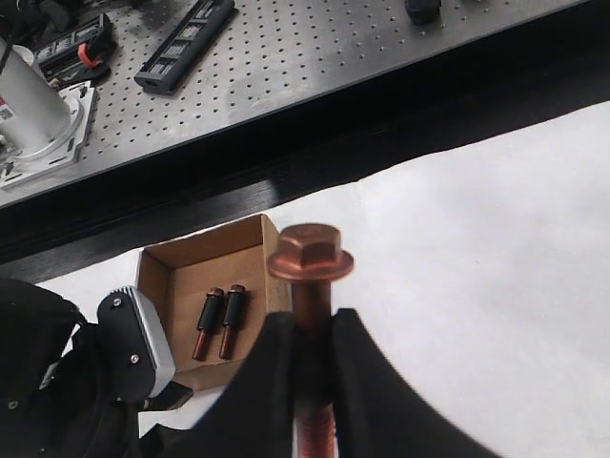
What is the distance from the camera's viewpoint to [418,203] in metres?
0.491

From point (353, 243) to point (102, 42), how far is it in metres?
0.567

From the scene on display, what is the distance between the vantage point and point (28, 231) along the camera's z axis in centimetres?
67.1

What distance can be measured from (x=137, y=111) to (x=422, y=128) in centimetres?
38.9

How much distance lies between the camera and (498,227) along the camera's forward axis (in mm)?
449

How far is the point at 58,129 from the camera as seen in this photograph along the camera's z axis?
65.9cm

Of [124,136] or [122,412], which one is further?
[124,136]

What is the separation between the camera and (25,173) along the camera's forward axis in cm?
64.6

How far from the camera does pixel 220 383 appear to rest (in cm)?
43.3

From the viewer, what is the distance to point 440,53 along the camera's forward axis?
1.746 ft

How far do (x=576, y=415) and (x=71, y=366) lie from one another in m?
0.344

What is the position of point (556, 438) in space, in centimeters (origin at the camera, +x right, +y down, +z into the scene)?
(18.0, 16.7, 34.4)

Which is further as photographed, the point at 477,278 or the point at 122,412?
the point at 477,278

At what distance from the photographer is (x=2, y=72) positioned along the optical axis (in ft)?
1.918

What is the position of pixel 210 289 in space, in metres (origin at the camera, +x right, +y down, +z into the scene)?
(-0.106, 0.086, 0.504)

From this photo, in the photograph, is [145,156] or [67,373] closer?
[67,373]

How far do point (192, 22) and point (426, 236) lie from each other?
1.616ft
